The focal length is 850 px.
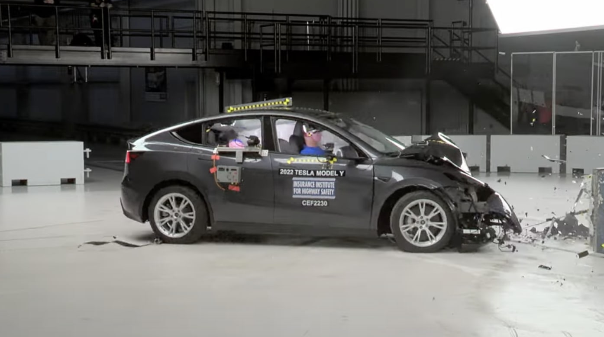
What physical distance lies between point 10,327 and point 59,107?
31.4m

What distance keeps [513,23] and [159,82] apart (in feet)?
72.3

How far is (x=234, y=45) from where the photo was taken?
24097 millimetres

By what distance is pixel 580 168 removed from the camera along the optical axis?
18.1 meters

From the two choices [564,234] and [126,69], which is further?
[126,69]

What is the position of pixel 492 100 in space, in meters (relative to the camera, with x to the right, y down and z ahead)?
(5.48, -1.96, 24.55)

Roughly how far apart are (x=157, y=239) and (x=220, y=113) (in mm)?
1582

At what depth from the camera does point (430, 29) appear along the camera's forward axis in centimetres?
2313

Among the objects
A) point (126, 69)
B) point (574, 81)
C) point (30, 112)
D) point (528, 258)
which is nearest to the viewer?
point (528, 258)

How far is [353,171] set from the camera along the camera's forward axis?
889 cm

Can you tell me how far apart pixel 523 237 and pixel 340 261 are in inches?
101

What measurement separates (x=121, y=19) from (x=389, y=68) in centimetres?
952

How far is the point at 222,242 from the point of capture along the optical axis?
31.4ft

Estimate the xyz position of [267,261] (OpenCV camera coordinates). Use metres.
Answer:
(-0.34, 0.93, 8.50)

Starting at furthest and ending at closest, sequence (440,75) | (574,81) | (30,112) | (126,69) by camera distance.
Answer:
1. (30,112)
2. (126,69)
3. (440,75)
4. (574,81)

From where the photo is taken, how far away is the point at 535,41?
23.4 meters

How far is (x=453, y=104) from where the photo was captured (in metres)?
25.7

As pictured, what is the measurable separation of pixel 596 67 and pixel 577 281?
1271 centimetres

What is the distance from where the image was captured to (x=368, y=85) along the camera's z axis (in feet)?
82.3

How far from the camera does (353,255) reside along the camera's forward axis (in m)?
8.87

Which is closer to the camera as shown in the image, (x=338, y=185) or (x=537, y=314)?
(x=537, y=314)

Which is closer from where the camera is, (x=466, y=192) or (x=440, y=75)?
(x=466, y=192)

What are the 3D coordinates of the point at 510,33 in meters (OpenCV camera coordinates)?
(1.87, -1.21, 7.65)
